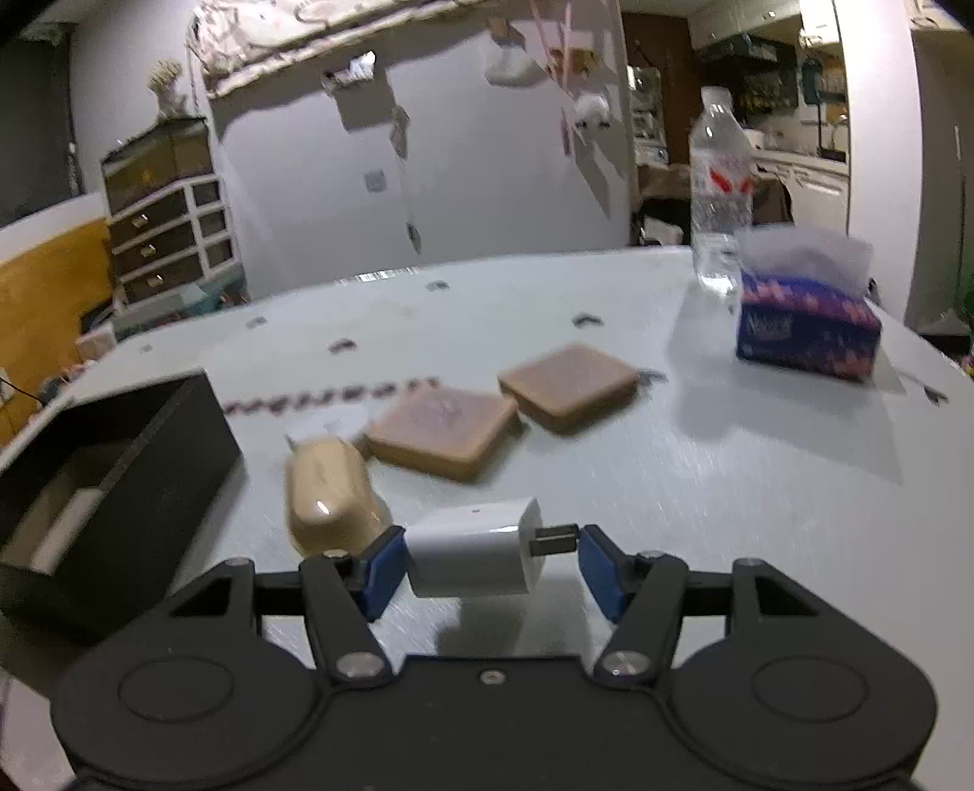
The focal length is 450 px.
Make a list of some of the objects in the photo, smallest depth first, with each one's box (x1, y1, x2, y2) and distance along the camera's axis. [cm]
- beige computer mouse: [286, 437, 391, 557], 18.1 cm
- square brown coaster: [368, 388, 517, 481], 25.7 cm
- purple tissue box: [737, 273, 881, 381], 27.0 cm
- square brown coaster: [498, 344, 639, 433], 28.1 cm
- clear plastic bottle: [690, 87, 754, 295], 37.0 cm
- drawer cabinet: [110, 189, 187, 248], 86.1 cm
- drawer cabinet: [114, 221, 195, 276], 91.5 cm
- drawer cabinet: [124, 253, 203, 304], 96.3 cm
- white kitchen cabinet: [786, 166, 849, 234], 145.7 cm

